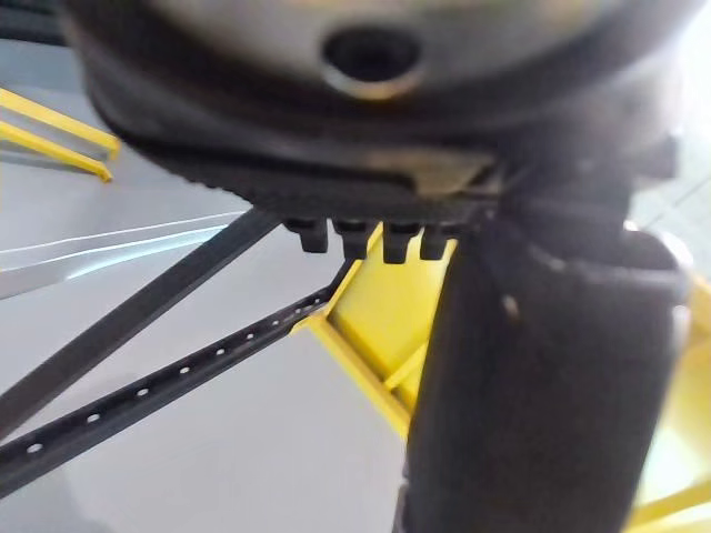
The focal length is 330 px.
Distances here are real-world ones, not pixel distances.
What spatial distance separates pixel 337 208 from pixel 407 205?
13 mm

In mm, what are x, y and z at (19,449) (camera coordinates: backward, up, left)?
(-386, -190, 413)

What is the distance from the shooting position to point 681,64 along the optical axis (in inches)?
1.85

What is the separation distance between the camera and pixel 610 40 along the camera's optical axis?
0.043 metres

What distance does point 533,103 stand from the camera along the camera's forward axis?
4.7 centimetres

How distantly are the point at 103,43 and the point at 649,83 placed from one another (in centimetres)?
8.2

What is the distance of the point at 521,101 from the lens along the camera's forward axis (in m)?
0.047

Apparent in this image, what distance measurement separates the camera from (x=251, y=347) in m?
0.555

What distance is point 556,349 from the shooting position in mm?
46

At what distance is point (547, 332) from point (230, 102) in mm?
56

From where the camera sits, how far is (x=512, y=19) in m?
0.042

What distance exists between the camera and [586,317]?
1.73 inches

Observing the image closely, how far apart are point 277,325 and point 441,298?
1.796 feet

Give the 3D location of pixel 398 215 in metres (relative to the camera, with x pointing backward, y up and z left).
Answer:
(-0.063, 0.013, -0.005)

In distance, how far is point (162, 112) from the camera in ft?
0.179

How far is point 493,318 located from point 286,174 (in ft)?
0.133

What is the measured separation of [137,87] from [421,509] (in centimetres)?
9.2

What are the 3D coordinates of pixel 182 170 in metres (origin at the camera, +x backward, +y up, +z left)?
(-0.062, 0.022, 0.035)
